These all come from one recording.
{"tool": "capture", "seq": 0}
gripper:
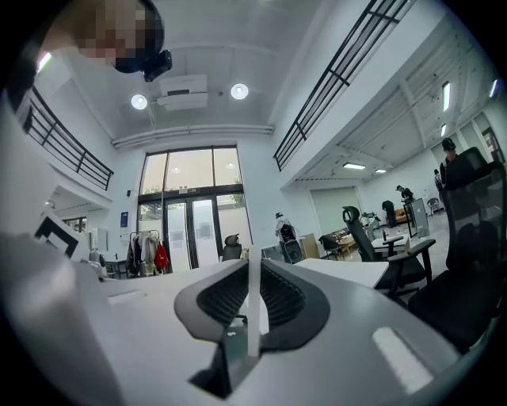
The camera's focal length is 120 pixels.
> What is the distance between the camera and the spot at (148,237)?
7.7 ft.
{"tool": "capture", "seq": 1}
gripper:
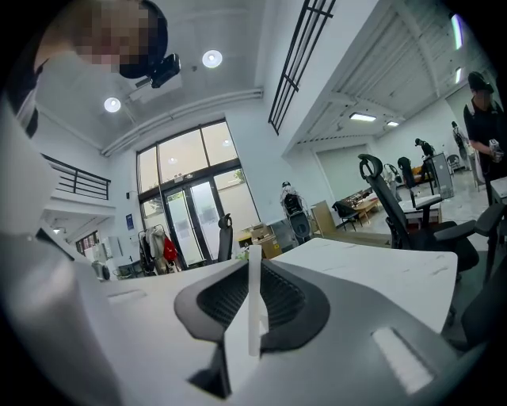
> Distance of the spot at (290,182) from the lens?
10.5 ft.
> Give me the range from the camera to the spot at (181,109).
9.1 ft.
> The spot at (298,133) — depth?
7.7 ft.
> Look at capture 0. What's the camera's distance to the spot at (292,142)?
10.1 ft.
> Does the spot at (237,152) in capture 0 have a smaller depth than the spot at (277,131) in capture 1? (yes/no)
No.
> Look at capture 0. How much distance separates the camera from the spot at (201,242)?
10.3 ft.
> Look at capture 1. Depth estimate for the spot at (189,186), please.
10.6 ft.
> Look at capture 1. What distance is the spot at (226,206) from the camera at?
10.8 ft.
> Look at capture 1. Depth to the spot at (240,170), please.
11.3 ft.
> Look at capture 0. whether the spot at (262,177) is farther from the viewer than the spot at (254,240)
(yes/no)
Yes.
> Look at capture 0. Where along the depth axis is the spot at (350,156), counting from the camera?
8.2 ft.
